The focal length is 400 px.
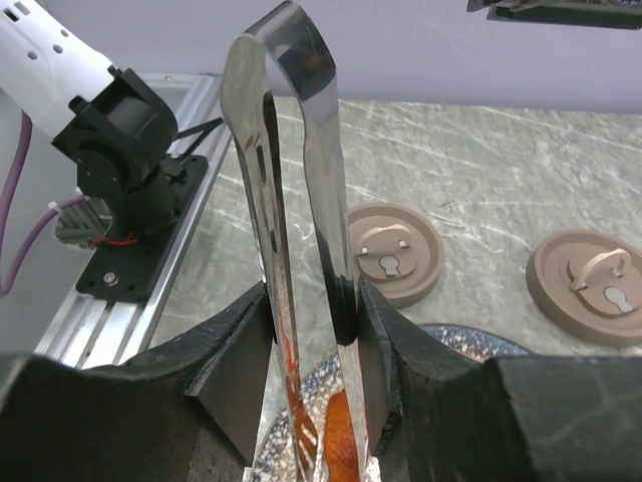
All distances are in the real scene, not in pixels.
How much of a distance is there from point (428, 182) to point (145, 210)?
307 millimetres

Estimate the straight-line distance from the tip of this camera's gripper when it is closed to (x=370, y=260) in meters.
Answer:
0.23

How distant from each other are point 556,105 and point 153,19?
594mm

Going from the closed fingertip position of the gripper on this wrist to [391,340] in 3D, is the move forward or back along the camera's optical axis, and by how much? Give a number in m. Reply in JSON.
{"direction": "back", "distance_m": 0.062}

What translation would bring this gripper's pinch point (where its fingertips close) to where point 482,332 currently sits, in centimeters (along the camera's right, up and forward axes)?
(13.1, -5.8, 17.1)

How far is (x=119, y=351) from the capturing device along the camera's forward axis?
1.092 ft

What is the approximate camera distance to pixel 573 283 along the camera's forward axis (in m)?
0.35

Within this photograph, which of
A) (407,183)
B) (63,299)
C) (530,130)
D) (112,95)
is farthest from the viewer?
(530,130)

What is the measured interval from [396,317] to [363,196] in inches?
13.87

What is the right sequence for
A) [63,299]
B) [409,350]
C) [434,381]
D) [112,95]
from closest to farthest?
[434,381] < [409,350] < [112,95] < [63,299]

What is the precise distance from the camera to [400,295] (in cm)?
34.7

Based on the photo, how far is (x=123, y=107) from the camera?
31.3 cm

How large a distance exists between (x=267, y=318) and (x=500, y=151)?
456 millimetres

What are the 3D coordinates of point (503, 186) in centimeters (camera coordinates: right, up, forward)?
(20.3, 6.1, 45.6)

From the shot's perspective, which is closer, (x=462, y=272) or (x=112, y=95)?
(x=112, y=95)

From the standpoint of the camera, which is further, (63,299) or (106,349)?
(63,299)

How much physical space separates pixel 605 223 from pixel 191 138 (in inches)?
19.50

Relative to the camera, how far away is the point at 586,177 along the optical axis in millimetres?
464

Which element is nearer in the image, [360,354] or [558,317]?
[360,354]

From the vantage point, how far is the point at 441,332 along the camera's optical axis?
1.054 ft

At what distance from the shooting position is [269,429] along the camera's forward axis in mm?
283

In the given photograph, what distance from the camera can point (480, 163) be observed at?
48.1 cm

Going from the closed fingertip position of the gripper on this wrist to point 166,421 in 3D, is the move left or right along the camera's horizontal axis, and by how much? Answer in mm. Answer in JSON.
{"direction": "left", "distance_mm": 18}

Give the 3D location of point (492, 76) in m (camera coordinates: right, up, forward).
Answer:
(0.232, 0.230, 0.556)

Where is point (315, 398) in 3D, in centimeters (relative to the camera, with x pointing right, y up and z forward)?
(-1.0, -12.0, 29.6)

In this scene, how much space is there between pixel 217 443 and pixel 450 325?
27.7cm

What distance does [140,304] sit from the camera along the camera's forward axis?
36.0 centimetres
